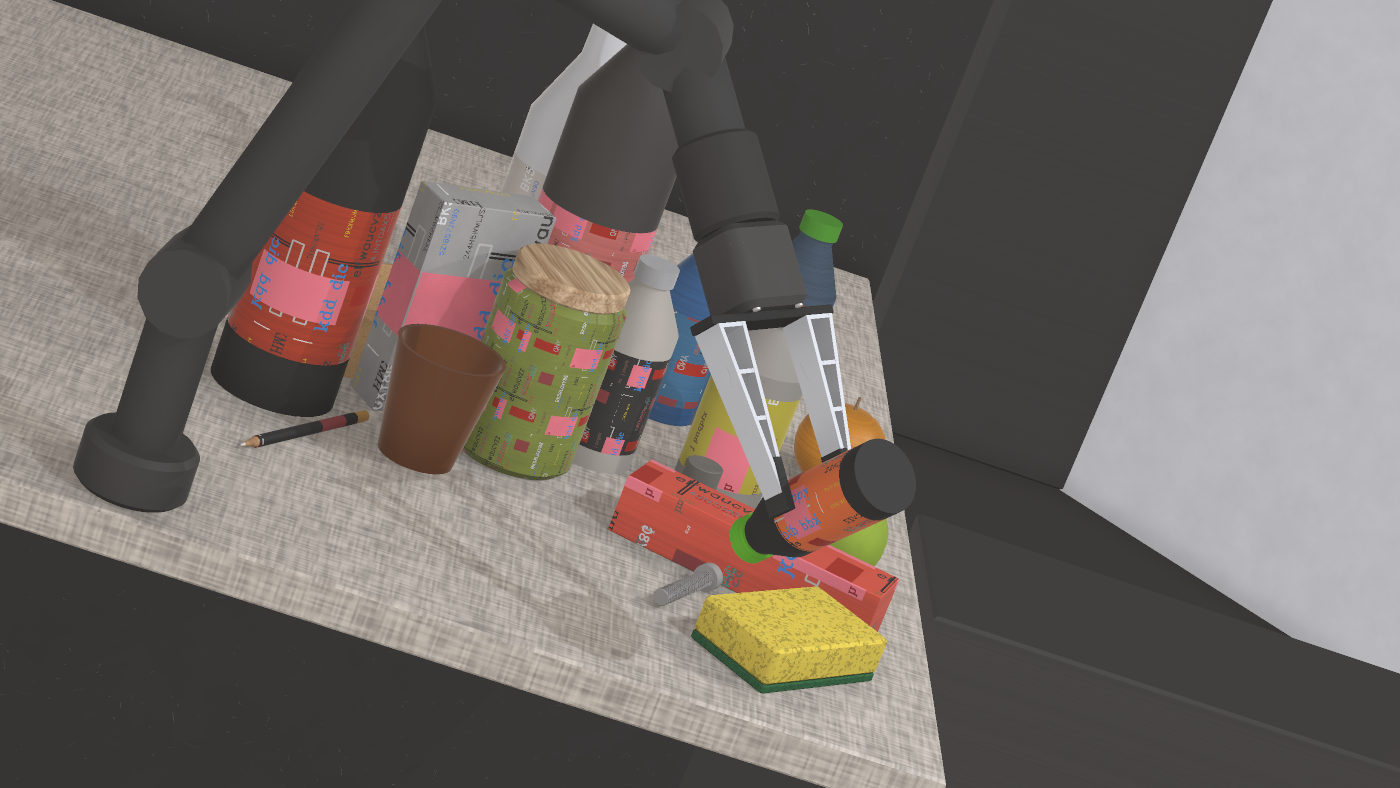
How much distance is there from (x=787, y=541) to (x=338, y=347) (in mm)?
402

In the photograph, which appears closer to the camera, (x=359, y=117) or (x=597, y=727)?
(x=359, y=117)

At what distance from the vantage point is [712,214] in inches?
80.94

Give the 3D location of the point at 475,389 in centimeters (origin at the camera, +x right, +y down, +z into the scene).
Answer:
(-15.0, -0.3, 224.8)

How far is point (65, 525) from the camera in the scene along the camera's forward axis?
2053 mm

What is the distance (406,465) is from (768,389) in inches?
10.64

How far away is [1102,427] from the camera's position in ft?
17.070

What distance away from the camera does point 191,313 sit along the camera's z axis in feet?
6.626

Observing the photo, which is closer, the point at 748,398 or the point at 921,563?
the point at 748,398

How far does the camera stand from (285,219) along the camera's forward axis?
224.0 cm

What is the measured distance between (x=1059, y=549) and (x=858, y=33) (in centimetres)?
217.6

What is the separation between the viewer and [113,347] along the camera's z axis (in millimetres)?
2284

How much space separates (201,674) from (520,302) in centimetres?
100.6

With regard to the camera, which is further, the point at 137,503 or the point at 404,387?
the point at 404,387

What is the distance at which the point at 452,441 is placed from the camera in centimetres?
226.8

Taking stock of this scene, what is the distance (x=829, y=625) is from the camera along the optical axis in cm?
219.6

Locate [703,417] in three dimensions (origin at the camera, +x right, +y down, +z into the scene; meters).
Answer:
(0.002, 0.017, 2.395)
